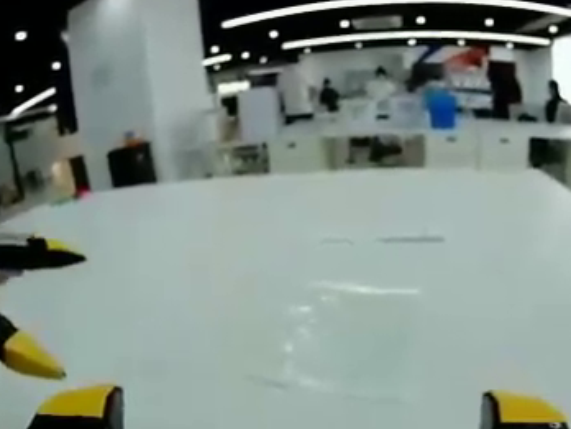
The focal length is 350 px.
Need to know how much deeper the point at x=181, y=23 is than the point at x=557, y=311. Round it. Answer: 229 centimetres
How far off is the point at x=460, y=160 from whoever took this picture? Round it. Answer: 220 centimetres
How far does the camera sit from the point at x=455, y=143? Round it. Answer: 219 centimetres
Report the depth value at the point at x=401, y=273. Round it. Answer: 51 centimetres
